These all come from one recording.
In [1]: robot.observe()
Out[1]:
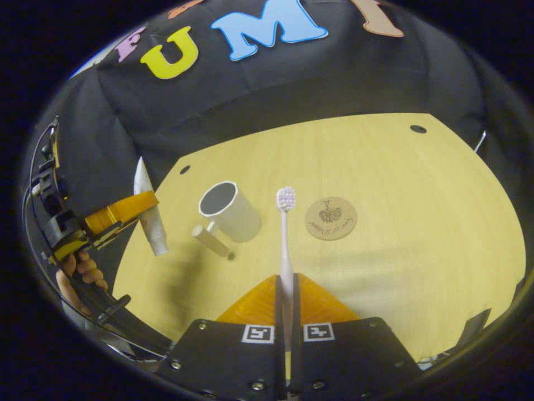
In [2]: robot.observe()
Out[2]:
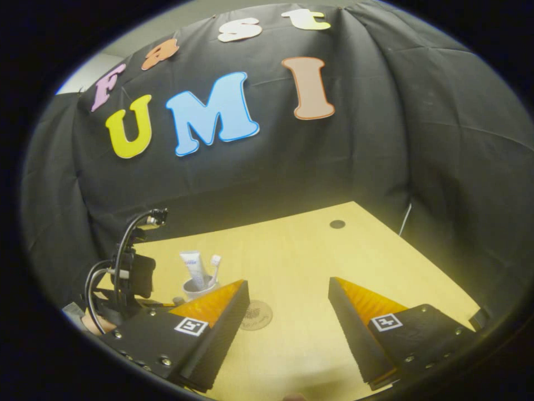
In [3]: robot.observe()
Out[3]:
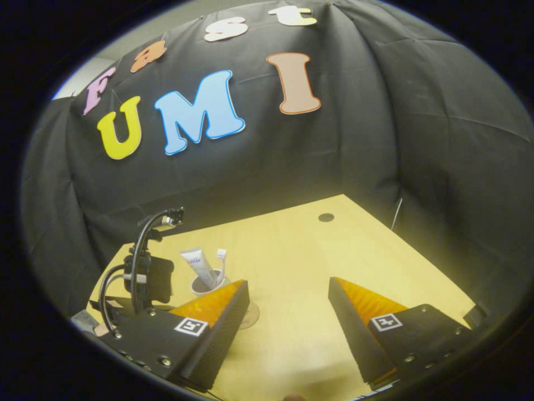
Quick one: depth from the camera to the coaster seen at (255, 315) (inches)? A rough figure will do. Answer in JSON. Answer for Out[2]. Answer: {"estimate_in": 12}
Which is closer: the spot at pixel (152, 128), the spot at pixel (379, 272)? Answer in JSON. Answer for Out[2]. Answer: {"estimate": "spot at pixel (379, 272)"}
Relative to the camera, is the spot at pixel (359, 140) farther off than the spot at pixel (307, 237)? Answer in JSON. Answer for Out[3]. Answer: {"estimate": true}
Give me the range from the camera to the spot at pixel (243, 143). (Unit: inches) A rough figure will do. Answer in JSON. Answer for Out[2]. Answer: {"estimate_in": 24}
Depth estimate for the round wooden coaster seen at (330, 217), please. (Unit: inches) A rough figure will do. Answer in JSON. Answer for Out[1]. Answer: {"estimate_in": 12}
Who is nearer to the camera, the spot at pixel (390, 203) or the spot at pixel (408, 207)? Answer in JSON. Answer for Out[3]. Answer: {"estimate": "spot at pixel (408, 207)"}
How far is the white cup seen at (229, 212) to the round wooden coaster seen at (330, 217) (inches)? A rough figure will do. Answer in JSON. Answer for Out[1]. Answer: {"estimate_in": 7}
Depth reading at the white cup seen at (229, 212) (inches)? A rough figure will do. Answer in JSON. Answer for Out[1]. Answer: {"estimate_in": 11}
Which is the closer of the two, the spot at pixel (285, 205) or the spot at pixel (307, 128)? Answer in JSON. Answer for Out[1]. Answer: {"estimate": "spot at pixel (285, 205)"}
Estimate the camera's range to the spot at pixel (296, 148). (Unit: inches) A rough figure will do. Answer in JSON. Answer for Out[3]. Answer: {"estimate_in": 25}
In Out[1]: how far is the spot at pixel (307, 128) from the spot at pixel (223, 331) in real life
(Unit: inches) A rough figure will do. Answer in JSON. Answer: {"estimate_in": 26}
